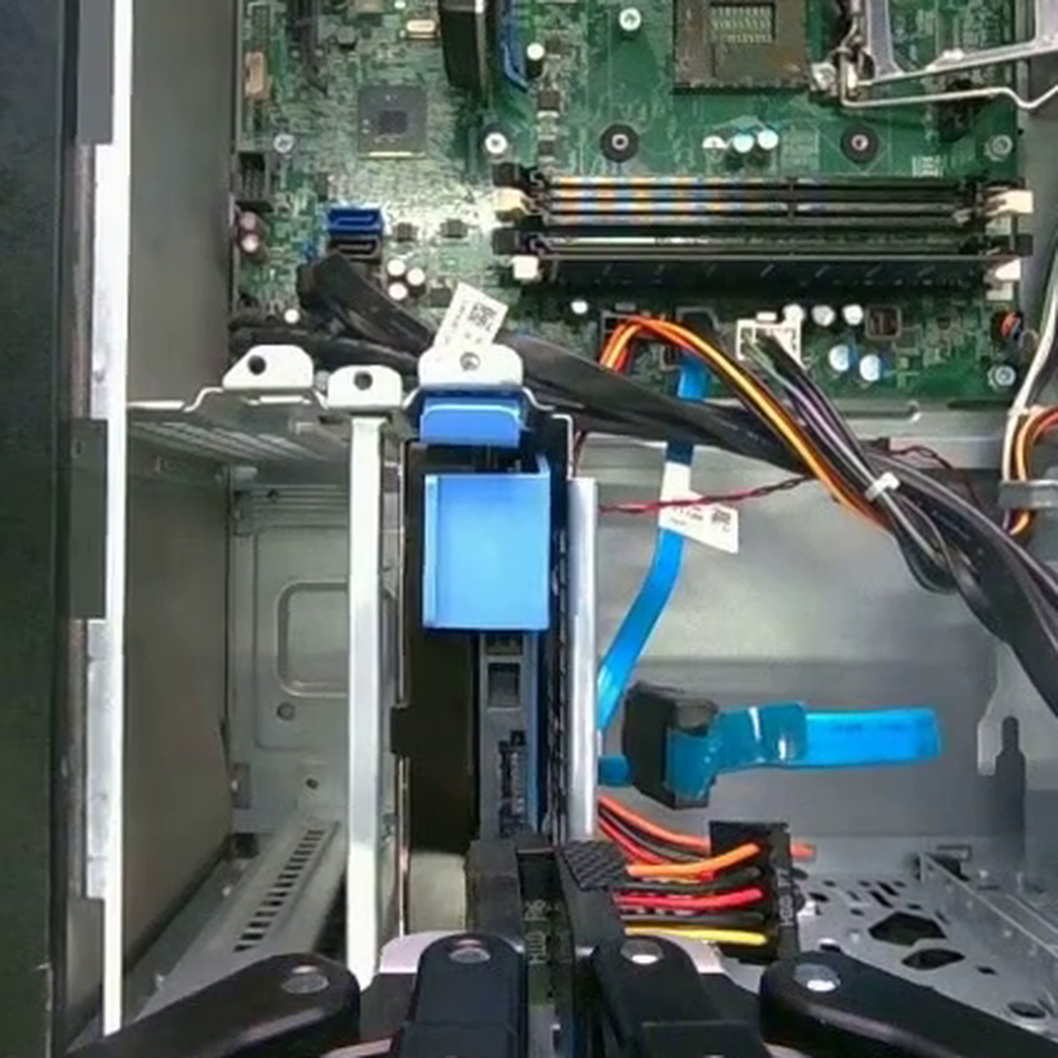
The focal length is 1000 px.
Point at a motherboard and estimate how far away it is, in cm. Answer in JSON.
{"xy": [561, 106], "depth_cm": 30.9}
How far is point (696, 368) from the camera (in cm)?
27.1
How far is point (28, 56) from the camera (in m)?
0.152
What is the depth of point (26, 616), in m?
0.151
